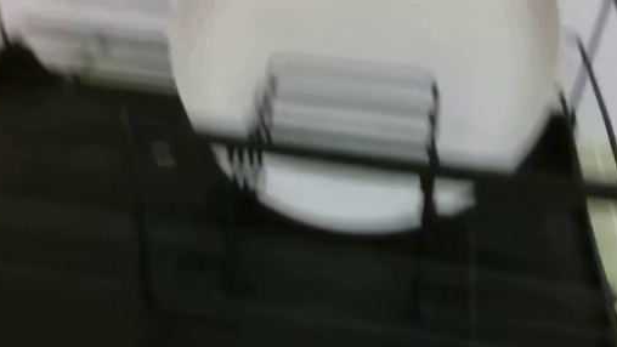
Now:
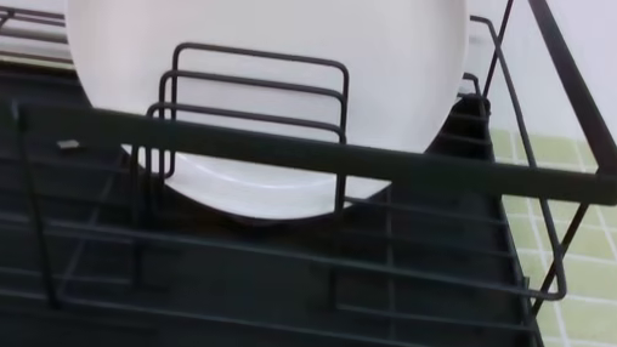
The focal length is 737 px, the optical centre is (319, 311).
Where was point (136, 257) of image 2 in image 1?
[224, 261]
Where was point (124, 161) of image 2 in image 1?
[218, 177]
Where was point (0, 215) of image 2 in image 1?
[101, 221]
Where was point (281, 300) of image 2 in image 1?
[361, 304]
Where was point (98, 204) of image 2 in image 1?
[191, 212]
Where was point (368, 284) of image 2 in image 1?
[448, 291]
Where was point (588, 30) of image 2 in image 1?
out of view
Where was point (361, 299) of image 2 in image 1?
[441, 305]
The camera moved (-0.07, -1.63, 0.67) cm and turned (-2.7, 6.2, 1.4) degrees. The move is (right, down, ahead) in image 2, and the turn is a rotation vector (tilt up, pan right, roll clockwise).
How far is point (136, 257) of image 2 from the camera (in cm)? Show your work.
Same point in image 1: (224, 261)
Lens distortion: small
Corrected for the turn = (224, 261) rotated by (2.7, -6.2, -1.4) degrees = (139, 228)
Shift in y = 228 - 257 = -29 px
Pixels from centre = 228 - 311 = -83 px
Depth = (focal length * move down - pixels from centre * move ahead) / shift = (737 * (-1.63) - (-83) * 0.67) / (-29) = (-1201.31 - (-55.61)) / (-29) = -1145.7 / (-29) = 39.5 cm
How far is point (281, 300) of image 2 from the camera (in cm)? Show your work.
Same point in image 1: (361, 304)
Lens distortion: small
Corrected for the turn = (361, 304) rotated by (2.7, -6.2, -1.4) degrees = (281, 269)
Shift in y = 269 - 300 = -31 px
Pixels from centre = 269 - 311 = -42 px
Depth = (focal length * move down - pixels from centre * move ahead) / shift = (737 * (-1.63) - (-42) * 0.67) / (-31) = (-1201.31 - (-28.14)) / (-31) = -1173.17 / (-31) = 37.8 cm
